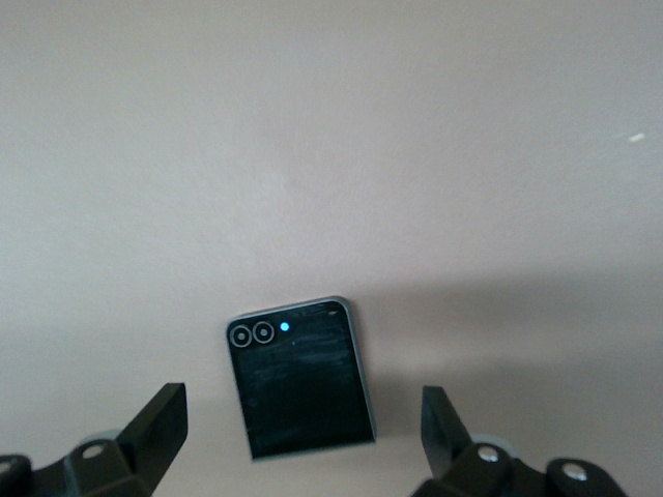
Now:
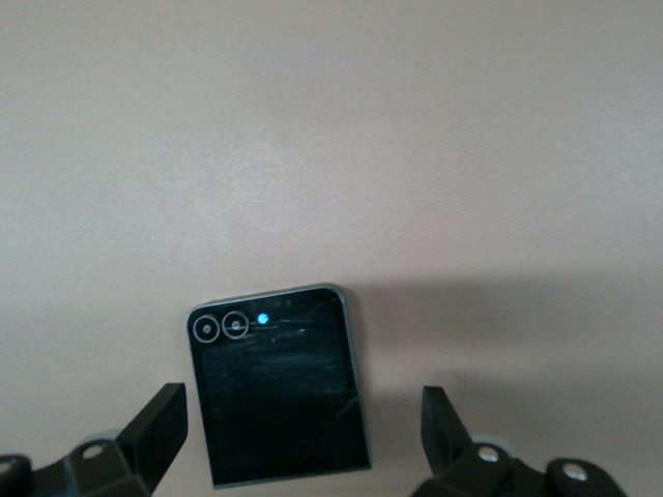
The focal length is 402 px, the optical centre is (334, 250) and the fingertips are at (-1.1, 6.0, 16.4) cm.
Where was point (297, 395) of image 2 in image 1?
[315, 384]
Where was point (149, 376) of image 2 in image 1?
[197, 375]
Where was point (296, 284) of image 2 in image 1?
[310, 297]
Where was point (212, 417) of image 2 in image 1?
[249, 406]
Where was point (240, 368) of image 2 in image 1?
[269, 366]
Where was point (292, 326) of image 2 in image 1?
[308, 332]
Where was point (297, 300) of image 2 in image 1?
[311, 311]
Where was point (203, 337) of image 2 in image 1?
[239, 342]
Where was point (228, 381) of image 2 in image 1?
[259, 377]
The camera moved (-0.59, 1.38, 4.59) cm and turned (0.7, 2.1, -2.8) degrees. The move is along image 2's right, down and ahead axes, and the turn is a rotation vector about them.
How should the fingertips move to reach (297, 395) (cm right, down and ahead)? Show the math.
Same point in image 1: (315, 384)
Lens distortion: small
Without the rotation = (315, 384) rotated by (-0.7, -2.1, 2.8) degrees = (293, 388)
Parallax in y = 388 − 395 = -7 px, too small to triangulate
Estimated depth ≈ 17.8 cm
Right of the camera = (x − centre x) × depth ÷ focal length = (297 − 334) × 17.8 ÷ 402 = -1.6 cm
Down from the camera = (y − centre y) × depth ÷ focal length = (395 − 250) × 17.8 ÷ 402 = 6.4 cm
Offset = (right, down, depth) − fingertips = (-1.6, 6.4, 17.8) − (-1.1, 6.0, 16.4) = (-0.5, 0.4, 1.4) cm
If I closed now, would that point be between the fingertips? maybe
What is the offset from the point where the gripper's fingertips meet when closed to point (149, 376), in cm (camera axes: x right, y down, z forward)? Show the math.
Same point in image 1: (197, 375)
Lens distortion: small
Without the rotation = (197, 375) rotated by (-0.7, -2.1, 2.8) degrees = (174, 375)
Parallax in x = 174 − 149 = 25 px
Pixels from centre = 174 − 334 = -160 px
Depth = (focal length × move right − pixels from centre × move ahead) ÷ parallax = (402 × (-0.59) − (-160) × 4.59) ÷ 25 = (-237.18 − (-734.4)) ÷ 25 = 497.22 ÷ 25 = 19.9 cm
Right of the camera = (x − centre x) × depth ÷ focal length = (149 − 334) × 19.9 ÷ 402 = -9.2 cm
Down from the camera = (y − centre y) × depth ÷ focal length = (376 − 250) × 19.9 ÷ 402 = 6.2 cm
Offset = (right, down, depth) − fingertips = (-9.2, 6.2, 19.9) − (-1.1, 6.0, 16.4) = (-8.1, 0.2, 3.5) cm
If I closed now, would that point be between the fingertips? no
